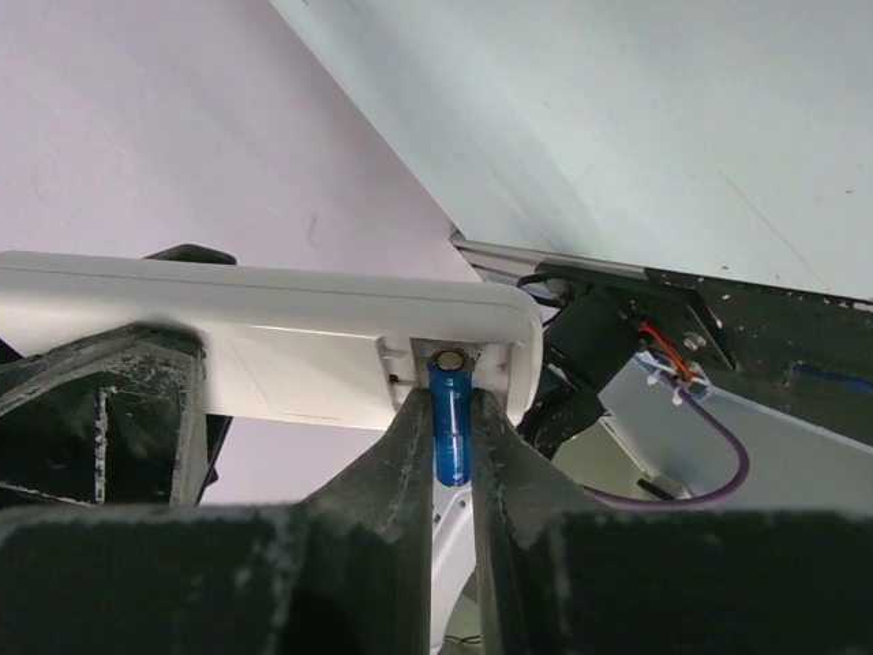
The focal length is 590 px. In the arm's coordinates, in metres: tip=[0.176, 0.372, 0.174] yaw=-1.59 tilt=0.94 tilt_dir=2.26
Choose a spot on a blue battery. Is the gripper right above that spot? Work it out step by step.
Blue battery: at (450, 365)
Spot straight below the gripper: (855, 13)
Gap right in the picture ≈ -0.005 m
Gap up in the picture ≈ 0.023 m (measured in the arm's xy plane; from this camera angle, the point appears below the landing spot)
Picture right, in the arm's axes = (cos(yaw), sin(yaw)) = (cos(-1.59), sin(-1.59)) = (-0.019, -1.000)
Picture up, in the arm's axes = (-sin(yaw), cos(yaw)) = (1.000, -0.019)
Move = gap right × picture right + gap up × picture up = -0.005 × (-0.019, -1.000) + 0.023 × (1.000, -0.019) = (0.023, 0.005) m
Target = tip + move = (0.176, 0.372) + (0.023, 0.005) = (0.199, 0.377) m
Distance to move = √(0.023² + 0.005²) = 0.024 m
Lined up (within 0.02 m)? 0.024 ≥ 0.02, so no
